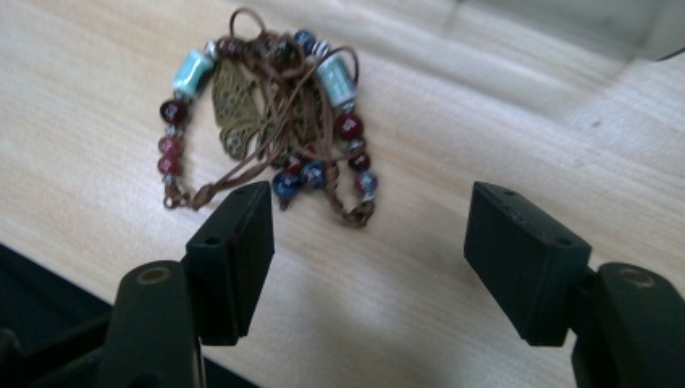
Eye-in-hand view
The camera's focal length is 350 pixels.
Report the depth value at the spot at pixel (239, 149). 129 mm.
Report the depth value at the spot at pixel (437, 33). 121 mm.
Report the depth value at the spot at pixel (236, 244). 70 mm.
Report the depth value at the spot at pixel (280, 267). 128 mm.
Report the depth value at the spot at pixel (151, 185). 133 mm.
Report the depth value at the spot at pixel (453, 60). 120 mm.
